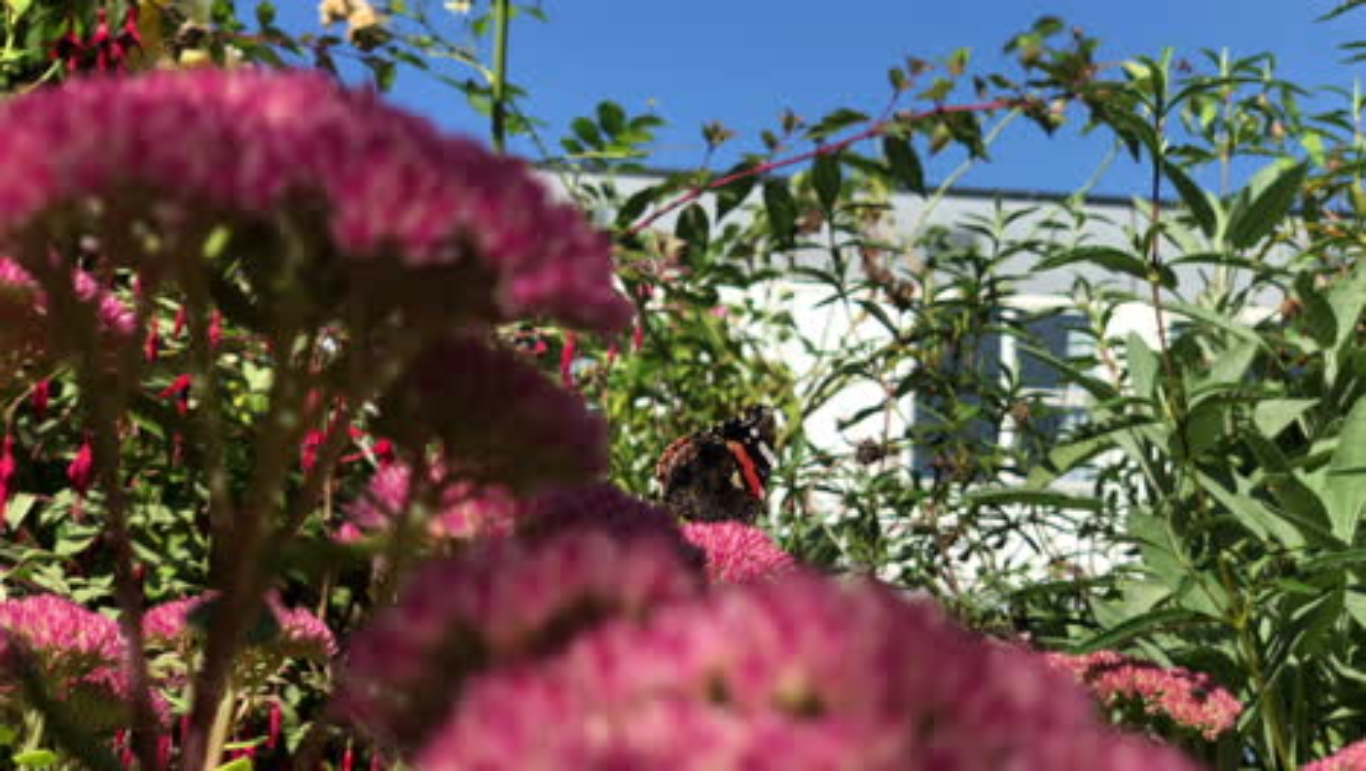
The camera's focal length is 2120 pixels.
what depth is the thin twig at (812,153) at 126 centimetres
